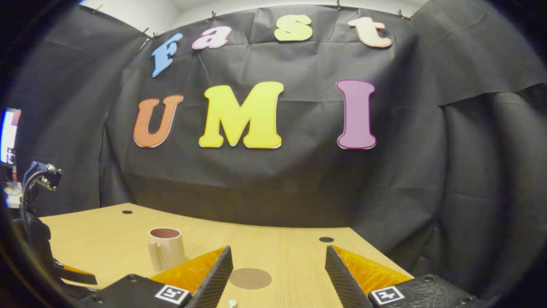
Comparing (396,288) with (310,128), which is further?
(310,128)

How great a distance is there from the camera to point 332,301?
9.55 inches

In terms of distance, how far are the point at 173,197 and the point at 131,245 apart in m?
0.418

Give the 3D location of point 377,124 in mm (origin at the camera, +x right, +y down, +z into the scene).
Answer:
(405, -135, 668)

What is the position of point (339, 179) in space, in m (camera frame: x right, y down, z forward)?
(0.256, 0.108, 0.703)

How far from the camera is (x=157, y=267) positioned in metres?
0.279

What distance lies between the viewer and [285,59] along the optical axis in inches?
31.89

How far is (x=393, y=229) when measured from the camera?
628 mm

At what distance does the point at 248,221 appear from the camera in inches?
29.97

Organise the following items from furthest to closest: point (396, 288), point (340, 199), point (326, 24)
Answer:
point (326, 24)
point (340, 199)
point (396, 288)

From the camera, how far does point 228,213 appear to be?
76.8 cm

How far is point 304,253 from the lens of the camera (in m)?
0.484

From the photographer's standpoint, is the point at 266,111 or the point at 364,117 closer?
the point at 364,117

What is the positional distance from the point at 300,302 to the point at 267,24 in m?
1.314

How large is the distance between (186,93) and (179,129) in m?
0.220

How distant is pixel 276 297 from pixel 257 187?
0.506 m

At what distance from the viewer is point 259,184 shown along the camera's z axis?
74.0cm

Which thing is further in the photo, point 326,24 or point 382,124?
point 326,24

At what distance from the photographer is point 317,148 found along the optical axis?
0.708 meters

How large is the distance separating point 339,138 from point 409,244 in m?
0.630

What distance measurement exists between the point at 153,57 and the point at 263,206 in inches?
52.12

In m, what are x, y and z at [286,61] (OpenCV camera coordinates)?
(0.057, -0.497, 0.806)

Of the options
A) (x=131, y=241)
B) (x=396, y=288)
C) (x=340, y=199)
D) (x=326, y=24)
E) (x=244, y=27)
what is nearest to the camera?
(x=396, y=288)
